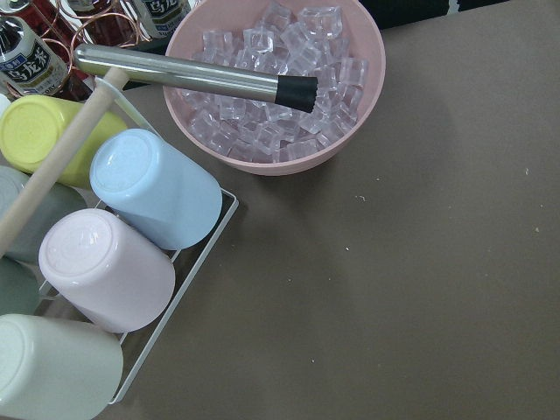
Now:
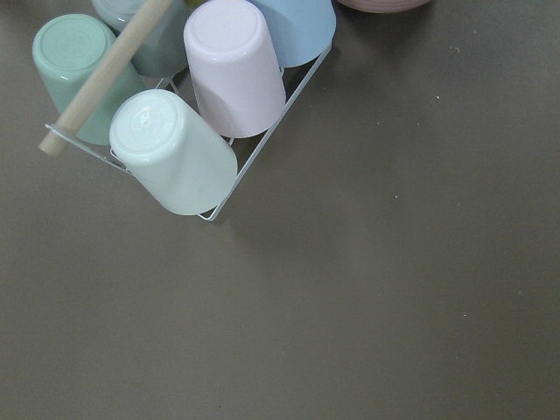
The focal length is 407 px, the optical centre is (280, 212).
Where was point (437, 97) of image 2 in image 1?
[347, 248]
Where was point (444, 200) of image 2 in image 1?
[363, 361]
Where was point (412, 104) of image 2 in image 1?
[322, 257]
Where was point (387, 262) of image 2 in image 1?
out of view
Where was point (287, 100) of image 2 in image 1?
[196, 261]
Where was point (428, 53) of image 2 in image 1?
[334, 203]
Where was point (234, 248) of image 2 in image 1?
out of view
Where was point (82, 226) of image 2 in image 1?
out of view
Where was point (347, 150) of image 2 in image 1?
[260, 311]
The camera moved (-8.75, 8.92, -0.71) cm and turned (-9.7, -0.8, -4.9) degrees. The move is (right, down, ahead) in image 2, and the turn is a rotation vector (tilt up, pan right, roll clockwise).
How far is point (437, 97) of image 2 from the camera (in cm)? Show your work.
In image 1: (347, 248)
Lens distortion: small
Without the rotation = (347, 248) rotated by (9.7, 0.8, 4.9) degrees = (352, 185)
Shift in y = 185 - 97 = 88 px
Pixels from centre = 185 - 212 = -27 px
Depth = (focal length * move down - pixels from centre * move ahead) / shift = (407 * 8.92 - (-27) * (-0.71)) / 88 = (3630.44 - 19.17) / 88 = 3611.27 / 88 = 41.0 cm
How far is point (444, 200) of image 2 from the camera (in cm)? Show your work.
In image 1: (363, 361)
Lens distortion: small
Without the rotation = (363, 361) rotated by (9.7, 0.8, 4.9) degrees = (355, 293)
Shift in y = 293 - 200 = 93 px
Pixels from centre = 293 - 212 = 81 px
Depth = (focal length * move down - pixels from centre * move ahead) / shift = (407 * 8.92 - 81 * (-0.71)) / 93 = (3630.44 - (-57.51)) / 93 = 3687.95 / 93 = 39.7 cm
